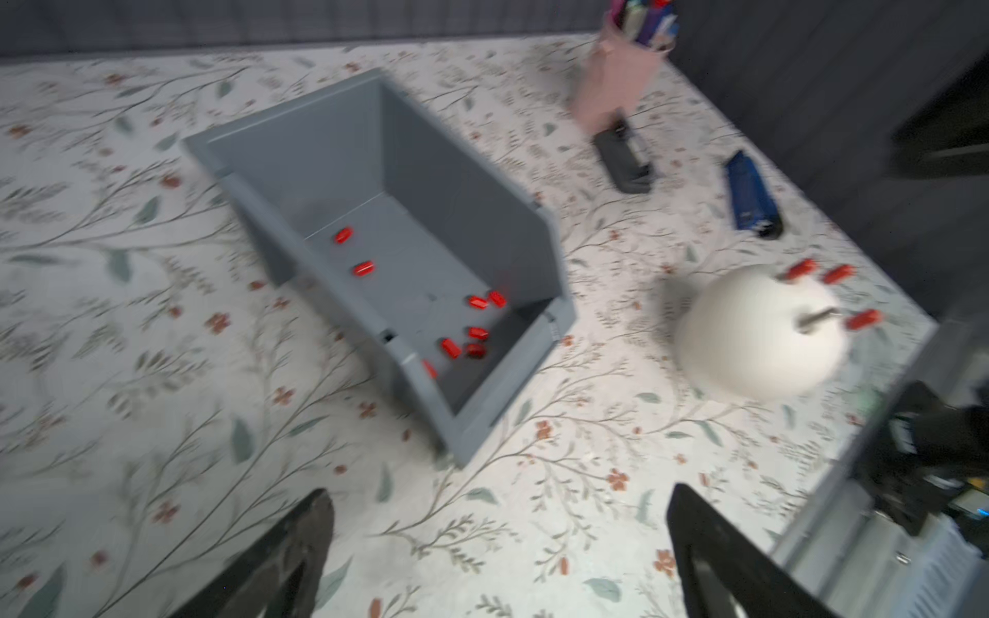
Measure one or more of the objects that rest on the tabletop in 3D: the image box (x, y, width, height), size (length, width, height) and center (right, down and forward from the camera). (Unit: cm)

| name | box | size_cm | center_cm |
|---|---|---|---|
| gray plastic bin | [185, 70, 390, 396] | [24.0, 15.9, 11.8] | [-6.5, -3.0, 27.3] |

